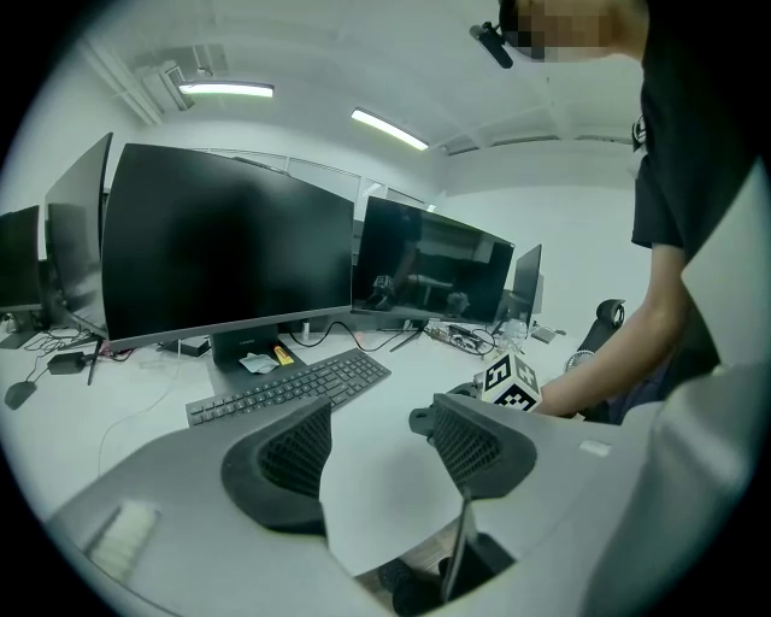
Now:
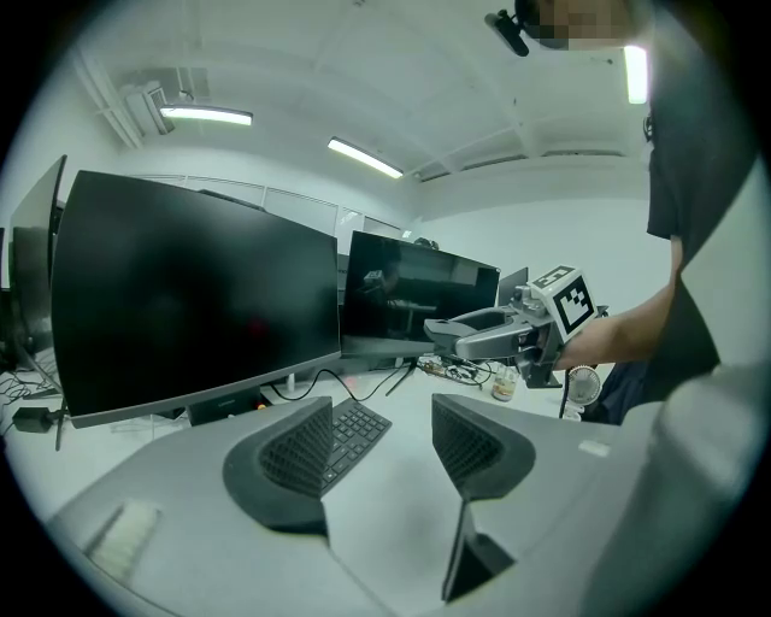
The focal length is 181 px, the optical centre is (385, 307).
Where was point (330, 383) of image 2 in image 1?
[341, 337]
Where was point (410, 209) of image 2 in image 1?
[435, 182]
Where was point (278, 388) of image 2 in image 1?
[295, 335]
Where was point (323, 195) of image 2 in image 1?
[346, 166]
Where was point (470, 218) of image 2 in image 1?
[496, 196]
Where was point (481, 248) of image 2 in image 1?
[502, 225]
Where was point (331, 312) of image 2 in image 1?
[346, 273]
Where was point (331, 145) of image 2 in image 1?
[355, 115]
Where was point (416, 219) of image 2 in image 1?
[440, 194]
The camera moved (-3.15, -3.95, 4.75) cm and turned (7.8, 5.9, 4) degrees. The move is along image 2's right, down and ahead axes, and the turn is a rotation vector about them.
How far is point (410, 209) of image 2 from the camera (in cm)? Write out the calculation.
In image 1: (435, 182)
Lens distortion: too large to triangulate
Depth by eye ≈ 372.3 cm
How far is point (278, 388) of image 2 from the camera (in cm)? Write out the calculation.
In image 1: (295, 335)
Lens distortion: too large to triangulate
Depth by eye ≈ 45.0 cm
